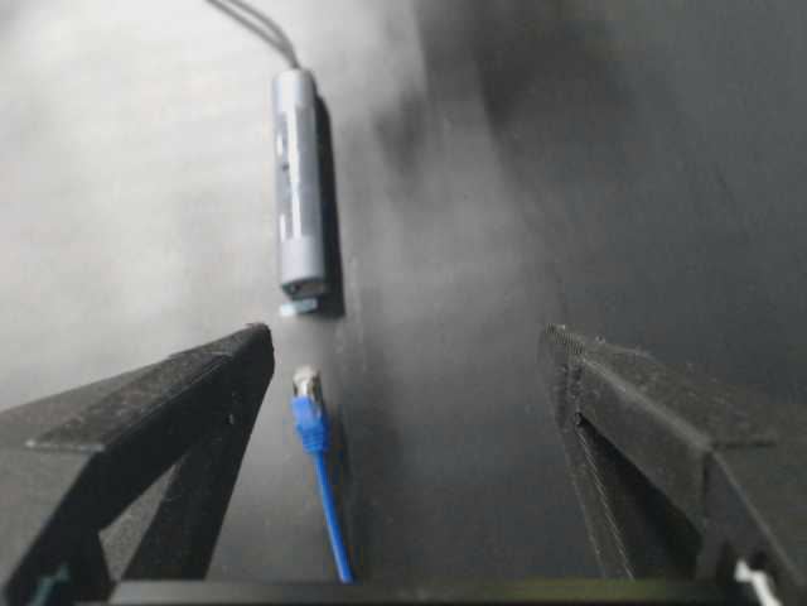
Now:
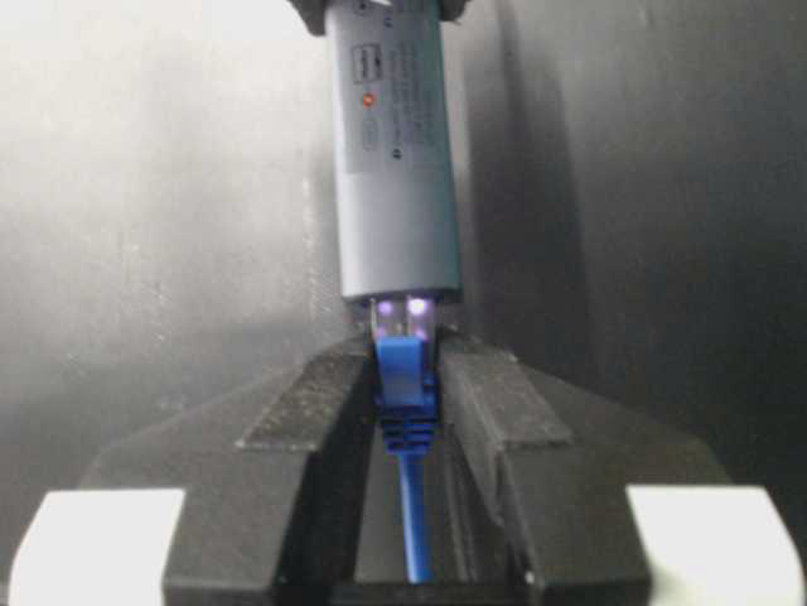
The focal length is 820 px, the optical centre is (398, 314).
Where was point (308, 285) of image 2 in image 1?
[249, 259]
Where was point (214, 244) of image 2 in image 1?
[197, 243]
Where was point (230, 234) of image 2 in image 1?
[206, 238]
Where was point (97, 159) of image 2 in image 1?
[131, 207]
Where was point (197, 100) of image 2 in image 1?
[187, 173]
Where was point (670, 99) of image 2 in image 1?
[441, 152]
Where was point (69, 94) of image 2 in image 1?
[116, 176]
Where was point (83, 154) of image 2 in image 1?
[123, 205]
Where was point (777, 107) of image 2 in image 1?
[496, 152]
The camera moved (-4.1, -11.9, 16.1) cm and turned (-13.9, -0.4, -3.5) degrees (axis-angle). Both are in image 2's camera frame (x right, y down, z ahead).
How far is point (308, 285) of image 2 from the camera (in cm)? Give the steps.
Same point in image 1: (249, 259)
Lens distortion: small
Without the rotation = (249, 259) rotated by (13.9, 0.4, 3.5) degrees = (258, 43)
Disparity in y = 43 - 285 = -242 px
Pixels from centre = 43 - 314 = -271 px
Depth = (focal length * move down - pixels from centre * move ahead) / disparity = (820 * (-11.9) - (-271) * 16.1) / (-242) = (-9758 - (-4363.1)) / (-242) = -5394.9 / (-242) = 22.3 cm
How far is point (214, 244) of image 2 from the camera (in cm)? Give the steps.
Same point in image 1: (197, 243)
Lens distortion: small
Without the rotation = (197, 243) rotated by (13.9, 0.4, 3.5) degrees = (204, 22)
Disparity in y = 22 - 244 = -222 px
Pixels from centre = 22 - 314 = -292 px
Depth = (focal length * move down - pixels from centre * move ahead) / disparity = (820 * (-11.9) - (-292) * 16.1) / (-222) = (-9758 - (-4701.2)) / (-222) = -5056.8 / (-222) = 22.8 cm
